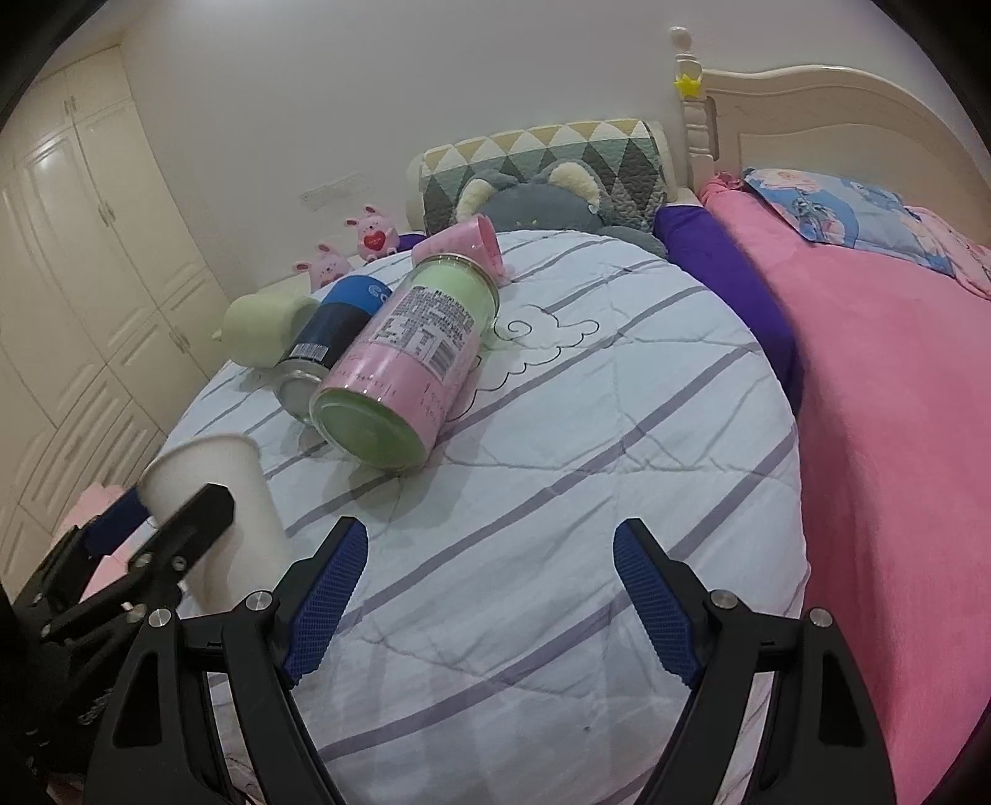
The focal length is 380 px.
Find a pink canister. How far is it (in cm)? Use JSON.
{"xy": [383, 404], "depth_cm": 16.0}
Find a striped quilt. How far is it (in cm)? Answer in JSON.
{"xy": [490, 666], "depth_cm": 12.0}
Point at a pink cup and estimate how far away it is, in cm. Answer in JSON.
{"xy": [469, 238], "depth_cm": 28.5}
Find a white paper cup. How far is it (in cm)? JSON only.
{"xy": [253, 555], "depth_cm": 12.1}
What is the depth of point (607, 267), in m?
0.294
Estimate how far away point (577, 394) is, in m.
0.204
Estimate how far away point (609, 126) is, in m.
0.747
